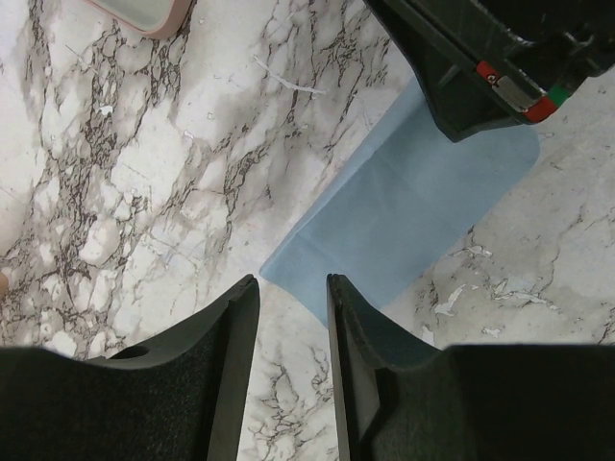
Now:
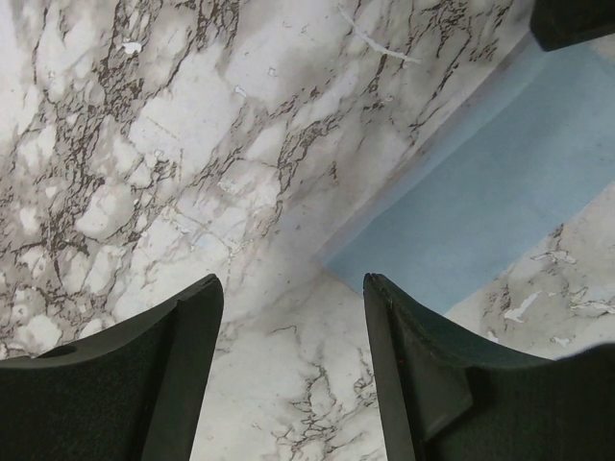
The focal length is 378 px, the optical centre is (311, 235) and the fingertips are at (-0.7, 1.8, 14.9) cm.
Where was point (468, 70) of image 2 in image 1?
[366, 94]
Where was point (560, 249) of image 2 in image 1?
[475, 244]
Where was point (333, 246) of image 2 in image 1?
[277, 257]
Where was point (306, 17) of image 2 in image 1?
[230, 69]
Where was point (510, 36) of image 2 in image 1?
[397, 61]
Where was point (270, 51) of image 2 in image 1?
[207, 99]
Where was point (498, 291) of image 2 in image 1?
[425, 288]
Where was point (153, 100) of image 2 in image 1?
[125, 149]
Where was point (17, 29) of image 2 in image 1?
[27, 106]
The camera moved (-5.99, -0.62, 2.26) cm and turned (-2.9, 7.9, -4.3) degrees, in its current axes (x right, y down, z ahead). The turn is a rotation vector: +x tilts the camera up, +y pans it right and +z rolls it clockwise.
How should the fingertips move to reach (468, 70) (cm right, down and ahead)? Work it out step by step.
Same point in image 1: (366, 94)
Lens distortion: small
With the camera's turn undone = (366, 94) rotated by (2.9, -7.9, 4.3) degrees = (325, 76)
Shift in x = 325 - 468 = -143 px
Pixels from centre = 325 - 311 = 14 px
Depth = (focal length · move right - pixels from centre · move ahead) / shift = (378 · (-5.99) - 14 · 2.26) / (-143) = (-2264.22 - 31.64) / (-143) = -2295.86 / (-143) = 16.1 cm
Right of the camera = (x - centre x) · depth / focal length = (468 - 311) · 16.1 / 378 = 6.7 cm
Down from the camera = (y - centre y) · depth / focal length = (70 - 235) · 16.1 / 378 = -7.0 cm
From the fingertips = (right, down, depth) - fingertips = (6.7, -7.0, 16.1) - (-0.7, 1.8, 14.9) = (7.4, -8.8, 1.2) cm
Between the fingers? no
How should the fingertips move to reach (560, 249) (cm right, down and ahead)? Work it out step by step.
Same point in image 1: (475, 244)
Lens distortion: small
With the camera's turn undone = (475, 244) rotated by (2.9, -7.9, 4.3) degrees = (416, 235)
Shift in x = 416 - 560 = -144 px
Pixels from centre = 416 - 311 = 105 px
Depth = (focal length · move right - pixels from centre · move ahead) / shift = (378 · (-5.99) - 105 · 2.26) / (-144) = (-2264.22 - 237.3) / (-144) = -2501.52 / (-144) = 17.4 cm
Right of the camera = (x - centre x) · depth / focal length = (560 - 311) · 17.4 / 378 = 11.5 cm
Down from the camera = (y - centre y) · depth / focal length = (249 - 235) · 17.4 / 378 = 0.6 cm
From the fingertips = (right, down, depth) - fingertips = (11.5, 0.6, 17.4) - (-0.7, 1.8, 14.9) = (12.2, -1.2, 2.5) cm
Between the fingers? no
